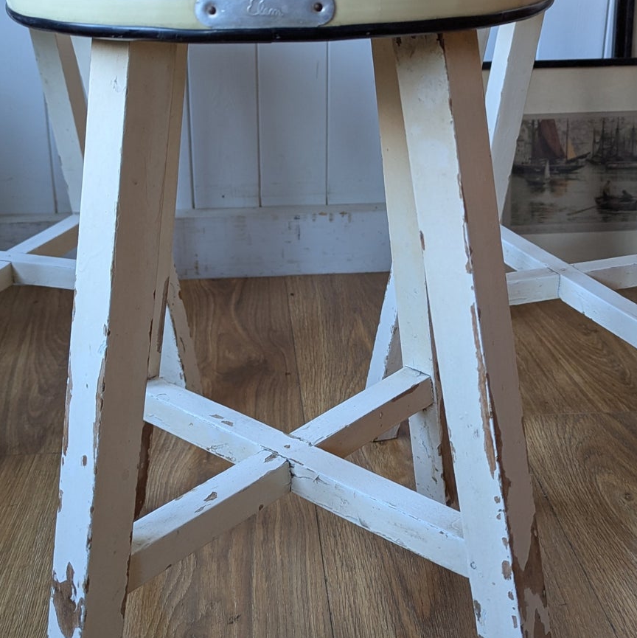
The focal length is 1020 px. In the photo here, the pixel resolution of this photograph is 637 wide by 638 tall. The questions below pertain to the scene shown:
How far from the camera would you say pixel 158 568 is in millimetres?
768

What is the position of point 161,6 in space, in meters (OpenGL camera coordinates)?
(-0.09, 0.18, -0.58)

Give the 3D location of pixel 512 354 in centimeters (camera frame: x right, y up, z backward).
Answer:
(14, -3, -73)

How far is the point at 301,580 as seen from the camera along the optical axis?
1.01 metres

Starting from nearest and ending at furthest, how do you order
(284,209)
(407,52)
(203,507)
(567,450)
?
(407,52) < (203,507) < (567,450) < (284,209)

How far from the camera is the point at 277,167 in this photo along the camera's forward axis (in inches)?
67.6

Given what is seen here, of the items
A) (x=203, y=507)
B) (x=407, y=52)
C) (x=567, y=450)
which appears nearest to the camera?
(x=407, y=52)

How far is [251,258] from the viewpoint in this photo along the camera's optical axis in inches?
69.5

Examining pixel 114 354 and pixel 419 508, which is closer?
pixel 114 354

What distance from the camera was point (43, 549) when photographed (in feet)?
3.46

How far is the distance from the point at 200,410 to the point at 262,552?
0.21 m

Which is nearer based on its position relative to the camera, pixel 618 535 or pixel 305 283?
pixel 618 535

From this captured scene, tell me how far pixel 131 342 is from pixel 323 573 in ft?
1.43

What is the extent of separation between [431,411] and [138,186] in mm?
486

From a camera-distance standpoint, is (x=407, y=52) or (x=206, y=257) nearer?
(x=407, y=52)

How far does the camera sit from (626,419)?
1322 millimetres

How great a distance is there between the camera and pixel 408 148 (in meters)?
0.69

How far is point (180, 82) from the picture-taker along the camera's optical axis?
2.24 ft

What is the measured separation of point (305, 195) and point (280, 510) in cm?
74

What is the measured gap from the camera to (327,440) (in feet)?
2.90

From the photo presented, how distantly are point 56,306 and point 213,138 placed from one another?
381mm

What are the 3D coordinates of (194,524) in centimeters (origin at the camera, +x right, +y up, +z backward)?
(-10, -16, -78)

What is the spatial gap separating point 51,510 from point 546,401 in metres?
0.66
